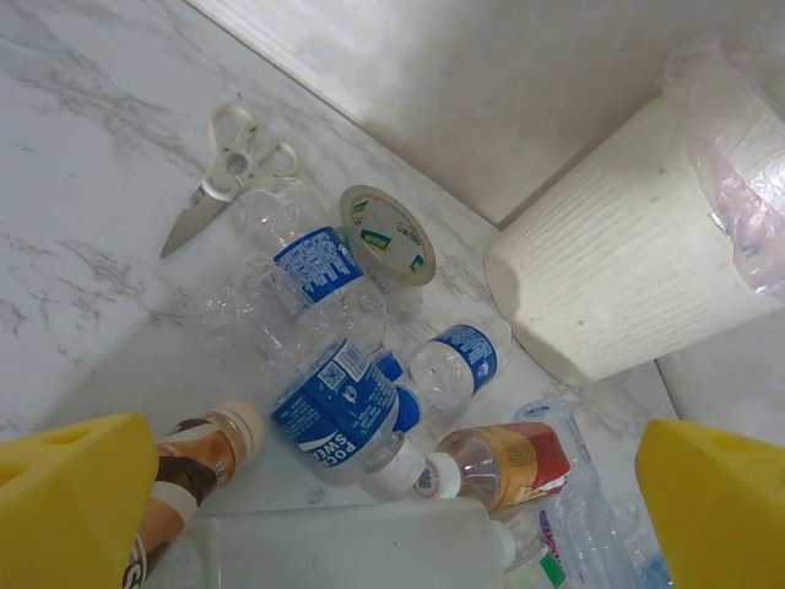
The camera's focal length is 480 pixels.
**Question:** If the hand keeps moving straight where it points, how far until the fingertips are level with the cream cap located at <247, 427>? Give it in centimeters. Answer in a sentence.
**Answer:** To be level with the cream cap located at <247, 427>, the gripper must still advance 10.7 centimeters.

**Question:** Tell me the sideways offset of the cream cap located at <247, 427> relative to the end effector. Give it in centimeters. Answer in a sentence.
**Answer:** To line the gripper up with the cream cap located at <247, 427>, it needs to move 7.5 centimeters left.

